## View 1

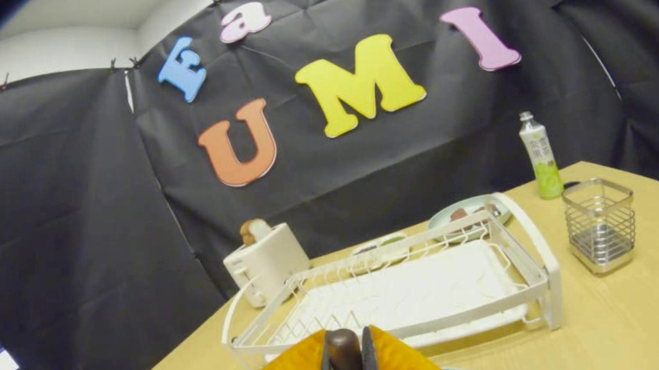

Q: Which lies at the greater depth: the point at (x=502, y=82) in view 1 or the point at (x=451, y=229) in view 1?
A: The point at (x=502, y=82) in view 1.
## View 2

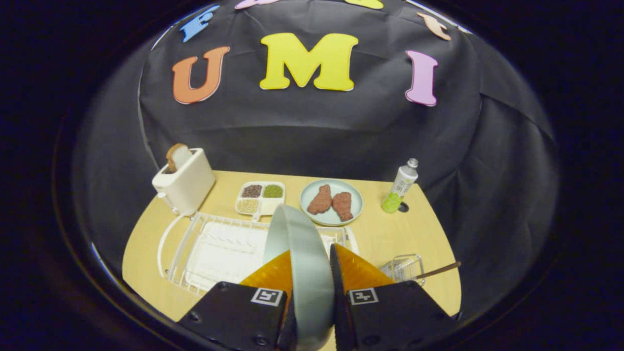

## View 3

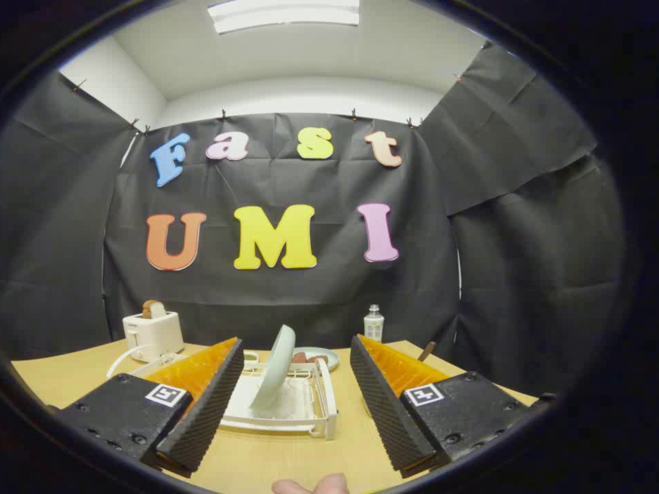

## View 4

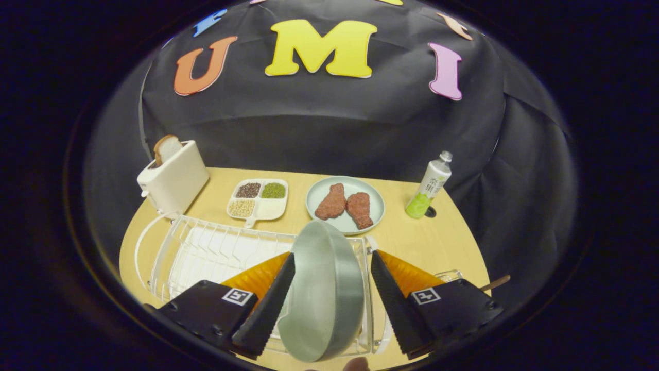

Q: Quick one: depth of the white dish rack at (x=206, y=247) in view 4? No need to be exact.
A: About 10 inches.
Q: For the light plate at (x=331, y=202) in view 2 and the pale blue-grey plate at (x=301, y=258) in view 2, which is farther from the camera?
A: The light plate.
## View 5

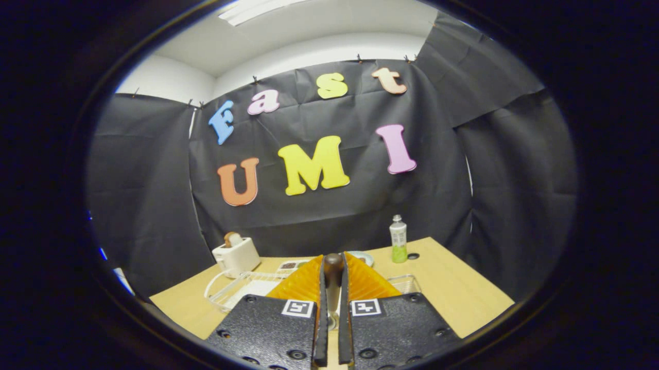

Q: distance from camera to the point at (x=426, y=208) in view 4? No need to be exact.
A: About 15 inches.
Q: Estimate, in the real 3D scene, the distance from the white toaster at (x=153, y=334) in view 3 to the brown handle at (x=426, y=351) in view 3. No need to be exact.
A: About 27 inches.
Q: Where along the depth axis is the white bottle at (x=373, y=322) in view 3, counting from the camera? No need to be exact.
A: About 23 inches.
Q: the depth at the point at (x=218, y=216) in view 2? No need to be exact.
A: About 15 inches.
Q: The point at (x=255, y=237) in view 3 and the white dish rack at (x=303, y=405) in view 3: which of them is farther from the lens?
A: The point at (x=255, y=237) in view 3.
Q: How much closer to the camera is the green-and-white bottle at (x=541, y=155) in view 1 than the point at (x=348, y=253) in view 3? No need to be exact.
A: 20 inches.
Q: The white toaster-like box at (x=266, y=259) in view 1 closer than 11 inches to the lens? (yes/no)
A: No.
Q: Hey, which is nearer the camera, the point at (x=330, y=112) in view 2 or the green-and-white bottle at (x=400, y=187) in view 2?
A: The green-and-white bottle at (x=400, y=187) in view 2.
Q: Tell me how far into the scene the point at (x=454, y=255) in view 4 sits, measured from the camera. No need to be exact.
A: About 12 inches.
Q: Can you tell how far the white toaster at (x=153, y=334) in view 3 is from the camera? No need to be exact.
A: About 17 inches.
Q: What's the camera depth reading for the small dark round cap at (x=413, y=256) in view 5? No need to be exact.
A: About 22 inches.
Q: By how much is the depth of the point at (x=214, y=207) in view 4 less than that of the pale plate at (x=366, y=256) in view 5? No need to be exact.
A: 10 inches.
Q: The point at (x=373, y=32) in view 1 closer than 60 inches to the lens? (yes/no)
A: Yes.
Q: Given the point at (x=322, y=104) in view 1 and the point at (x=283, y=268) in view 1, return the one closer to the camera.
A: The point at (x=283, y=268) in view 1.
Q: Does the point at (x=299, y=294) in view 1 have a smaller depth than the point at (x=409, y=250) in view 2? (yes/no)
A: No.
